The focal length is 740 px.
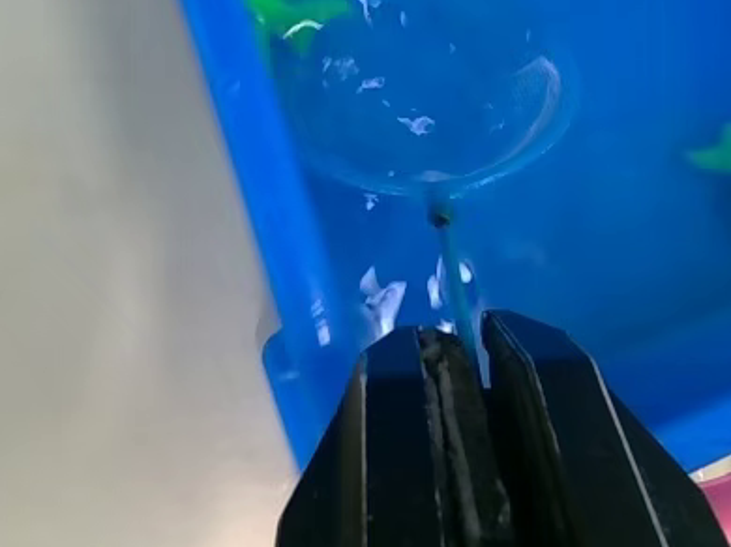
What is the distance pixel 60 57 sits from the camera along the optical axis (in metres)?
0.210

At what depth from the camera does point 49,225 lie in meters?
0.202

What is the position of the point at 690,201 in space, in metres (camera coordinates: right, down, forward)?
(0.099, -0.022, 0.221)

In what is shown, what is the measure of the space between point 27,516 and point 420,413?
0.524 feet

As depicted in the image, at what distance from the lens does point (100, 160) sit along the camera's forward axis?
20.7 centimetres

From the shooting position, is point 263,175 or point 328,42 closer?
point 263,175

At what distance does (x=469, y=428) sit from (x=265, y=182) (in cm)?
7.0

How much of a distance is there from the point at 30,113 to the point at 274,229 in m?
0.117

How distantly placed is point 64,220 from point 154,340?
0.041 meters

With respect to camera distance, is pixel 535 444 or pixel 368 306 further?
pixel 368 306

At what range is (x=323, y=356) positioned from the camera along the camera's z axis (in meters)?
0.124

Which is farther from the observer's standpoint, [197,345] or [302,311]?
[197,345]

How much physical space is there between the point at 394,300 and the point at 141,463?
0.269 ft

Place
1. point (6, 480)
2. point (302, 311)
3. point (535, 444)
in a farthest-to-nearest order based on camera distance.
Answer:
point (6, 480), point (302, 311), point (535, 444)

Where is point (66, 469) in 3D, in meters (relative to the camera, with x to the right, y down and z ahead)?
(-0.079, 0.052, 0.193)

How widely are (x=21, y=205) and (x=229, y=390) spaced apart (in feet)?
0.247

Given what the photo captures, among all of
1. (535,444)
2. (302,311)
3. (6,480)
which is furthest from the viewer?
(6,480)

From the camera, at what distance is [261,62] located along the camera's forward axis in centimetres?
13.3

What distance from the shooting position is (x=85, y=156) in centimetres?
20.7

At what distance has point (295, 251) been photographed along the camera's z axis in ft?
0.411

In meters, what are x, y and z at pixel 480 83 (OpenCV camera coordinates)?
(0.032, -0.052, 0.203)

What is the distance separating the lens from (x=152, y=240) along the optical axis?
207 millimetres

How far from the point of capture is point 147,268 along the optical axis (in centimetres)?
20.6
